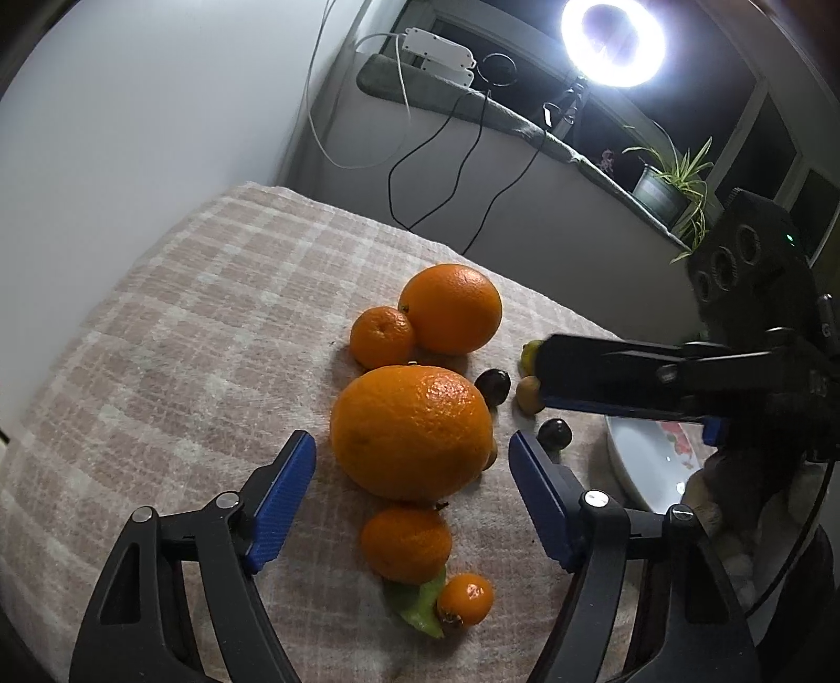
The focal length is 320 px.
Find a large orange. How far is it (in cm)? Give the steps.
Location: (450, 304)
Endpoints: (431, 267), (475, 349)
Apparent size = sqrt((475 - 431)^2 + (349 - 267)^2) = 93 px
Real size ≈ 6.3 cm
Distance = focal length * real size / apparent size = 320 * 6.3 / 93 = 21.7 cm
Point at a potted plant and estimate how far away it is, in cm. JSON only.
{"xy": [666, 190], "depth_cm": 53.3}
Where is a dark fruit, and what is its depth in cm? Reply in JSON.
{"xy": [494, 382], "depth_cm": 21.1}
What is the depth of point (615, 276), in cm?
65.8
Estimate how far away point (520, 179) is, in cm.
52.3
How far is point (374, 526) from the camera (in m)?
0.114
